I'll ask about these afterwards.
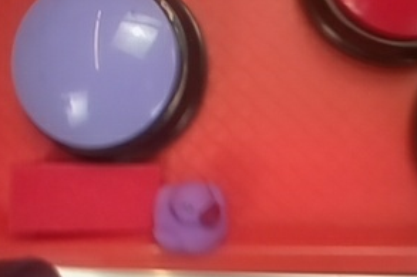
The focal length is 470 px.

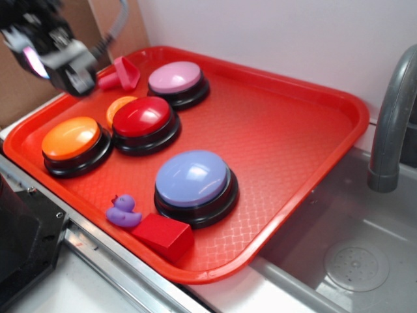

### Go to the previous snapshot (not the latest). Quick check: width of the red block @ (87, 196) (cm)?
around 3 cm

